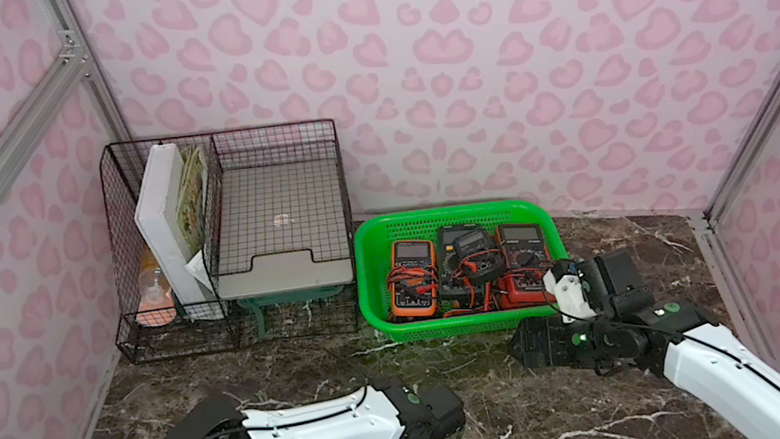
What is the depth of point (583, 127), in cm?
111.0
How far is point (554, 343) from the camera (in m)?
0.749
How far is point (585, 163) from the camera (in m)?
1.175
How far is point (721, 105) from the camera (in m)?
1.073
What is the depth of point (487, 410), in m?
0.951
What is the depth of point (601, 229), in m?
1.218
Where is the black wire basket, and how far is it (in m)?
(192, 222), 0.976 m
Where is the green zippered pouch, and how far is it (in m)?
(284, 228), 0.934 m
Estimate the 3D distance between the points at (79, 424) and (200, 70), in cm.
64.4
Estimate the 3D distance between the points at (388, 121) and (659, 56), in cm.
48.9
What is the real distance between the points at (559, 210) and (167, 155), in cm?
78.8
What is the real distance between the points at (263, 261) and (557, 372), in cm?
52.6
